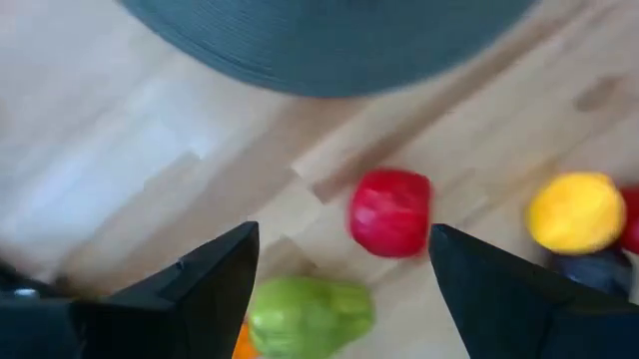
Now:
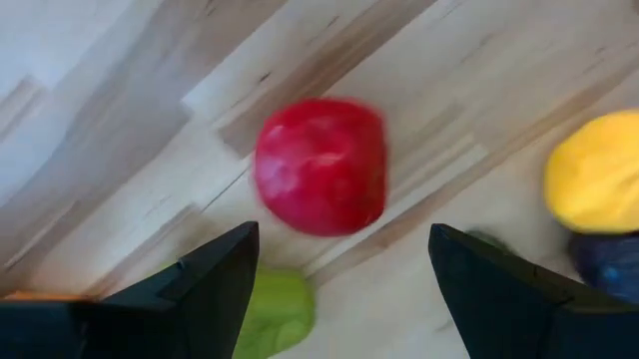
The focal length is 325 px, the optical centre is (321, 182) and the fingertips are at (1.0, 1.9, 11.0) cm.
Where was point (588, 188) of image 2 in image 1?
[556, 224]
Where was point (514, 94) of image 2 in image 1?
[506, 162]
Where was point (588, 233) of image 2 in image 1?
[561, 254]
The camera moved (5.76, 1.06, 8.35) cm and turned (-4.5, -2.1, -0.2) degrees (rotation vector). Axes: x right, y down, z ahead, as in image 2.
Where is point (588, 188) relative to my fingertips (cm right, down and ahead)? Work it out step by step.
In image 1: (556, 224)
Lens distortion: small
With the camera's turn undone = (556, 224) rotated by (4.5, 2.1, 0.2) degrees = (573, 200)
Disparity in x = 573 − 588 = -15 px
Pixels from centre = 573 − 321 = 252 px
Depth = (focal length × move right − pixels from centre × move ahead) / disparity = (325 × 5.76 − 252 × 8.35) / (-15) = (1872 − 2104.2) / (-15) = -232.2 / (-15) = 15.5 cm
Right of the camera ≈ 13.0 cm
Down from the camera ≈ 0.3 cm
From the fingertips = (right, down, depth) − fingertips = (13.0, 0.3, 15.5) − (1.0, 1.9, 11.0) = (12.0, -1.6, 4.5) cm
Between the fingers? no
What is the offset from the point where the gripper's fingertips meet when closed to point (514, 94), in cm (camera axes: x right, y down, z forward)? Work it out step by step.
In image 1: (506, 162)
Lens distortion: small
With the camera's turn undone = (506, 162) rotated by (4.5, 2.1, 0.2) degrees = (524, 136)
Disparity in y = 136 − 94 = 42 px
Pixels from centre = 136 − 182 = -46 px
Depth = (focal length × move down − pixels from centre × move ahead) / disparity = (325 × 1.06 − (-46) × 8.35) / 42 = (344.5 − (-384.1)) / 42 = 728.6 / 42 = 17.3 cm
Right of the camera ≈ 10.4 cm
Down from the camera ≈ -4.8 cm
From the fingertips = (right, down, depth) − fingertips = (10.4, -4.8, 17.3) − (1.0, 1.9, 11.0) = (9.4, -6.7, 6.3) cm
Between the fingers? no
